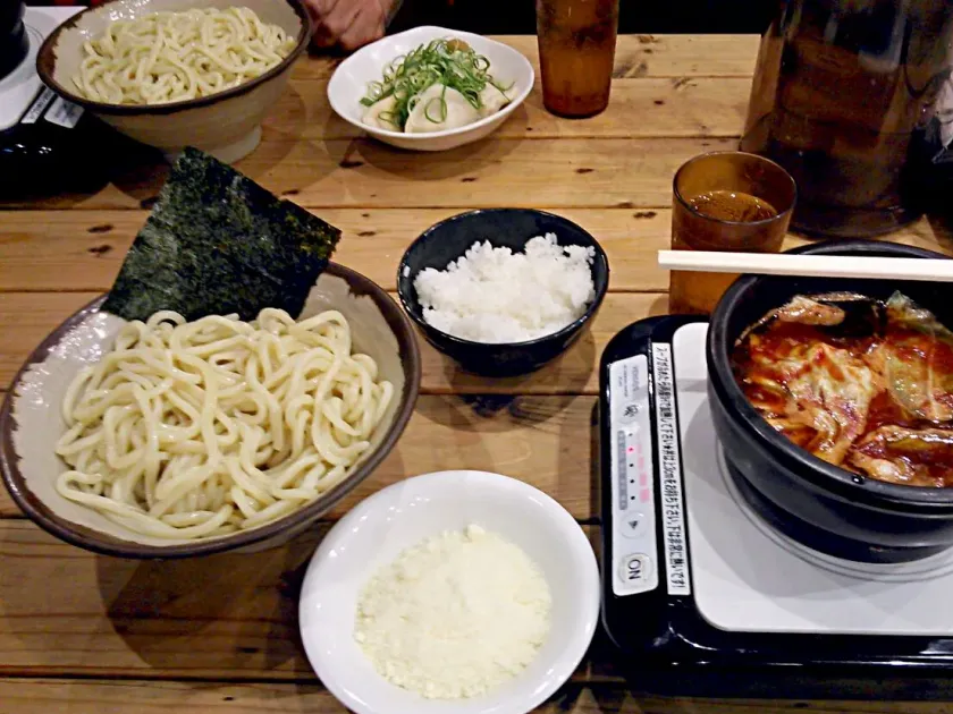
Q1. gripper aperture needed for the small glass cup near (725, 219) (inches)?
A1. 2.6 inches

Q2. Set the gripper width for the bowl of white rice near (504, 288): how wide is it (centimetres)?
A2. 11.5 centimetres

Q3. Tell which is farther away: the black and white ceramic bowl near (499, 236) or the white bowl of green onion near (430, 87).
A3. The white bowl of green onion

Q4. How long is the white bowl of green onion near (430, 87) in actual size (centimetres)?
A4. 14.2 centimetres

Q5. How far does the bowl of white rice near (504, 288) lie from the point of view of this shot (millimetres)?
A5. 561 millimetres

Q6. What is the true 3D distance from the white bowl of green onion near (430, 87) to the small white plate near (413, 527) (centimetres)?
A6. 34.9 centimetres

